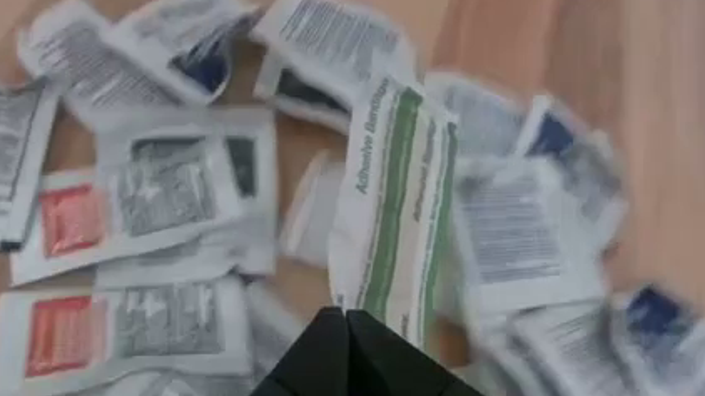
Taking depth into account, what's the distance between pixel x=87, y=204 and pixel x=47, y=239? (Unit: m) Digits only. 0.014
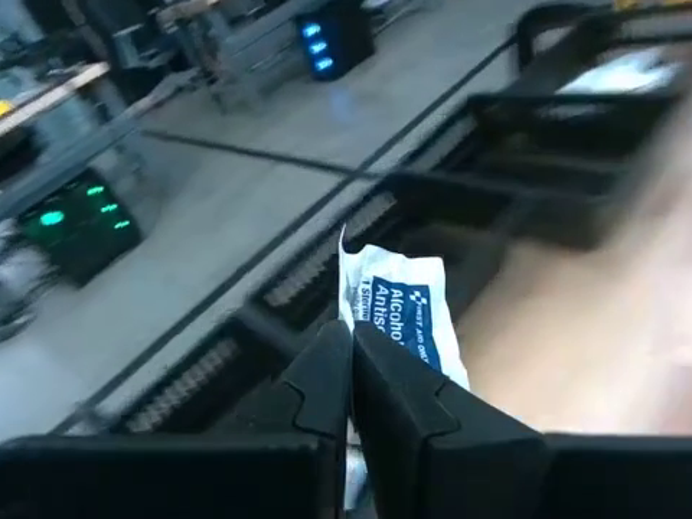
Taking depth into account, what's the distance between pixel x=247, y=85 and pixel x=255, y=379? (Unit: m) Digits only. 3.425
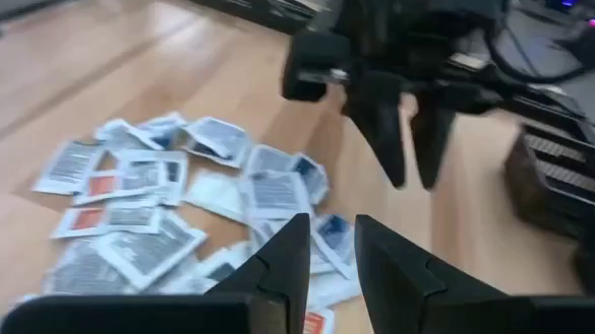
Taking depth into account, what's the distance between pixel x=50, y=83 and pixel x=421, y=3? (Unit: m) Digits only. 0.330
